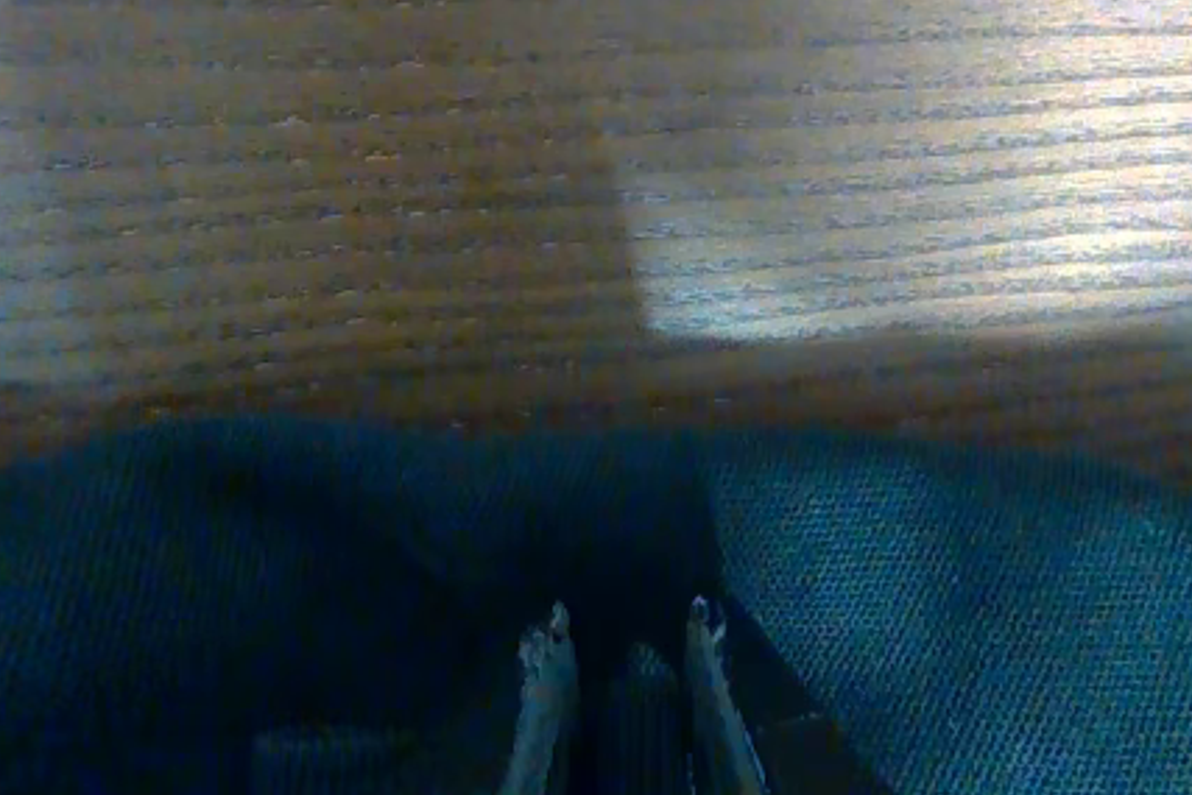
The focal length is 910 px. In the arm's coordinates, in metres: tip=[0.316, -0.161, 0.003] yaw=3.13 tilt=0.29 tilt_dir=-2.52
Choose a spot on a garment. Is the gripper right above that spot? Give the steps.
Garment: at (51, 640)
Spot straight below the gripper: (624, 640)
Gap right in the image ≈ -0.054 m
Gap up in the image ≈ 0.007 m
Image right, in the arm's axes = (cos(yaw), sin(yaw)) = (cos(3.13), sin(3.13)) = (-1.000, 0.012)
Image up, in the arm's axes = (-sin(yaw), cos(yaw)) = (-0.012, -1.000)
Move = gap right × image right + gap up × image up = -0.054 × (-1.000, 0.012) + 0.007 × (-0.012, -1.000) = (0.054, -0.008) m
Target = tip + move = (0.316, -0.161) + (0.054, -0.008) = (0.370, -0.169) m
Distance to move = √(0.054² + (-0.008)²) = 0.055 m
Lined up (within 0.02 m)? 0.055 ≥ 0.02, so no
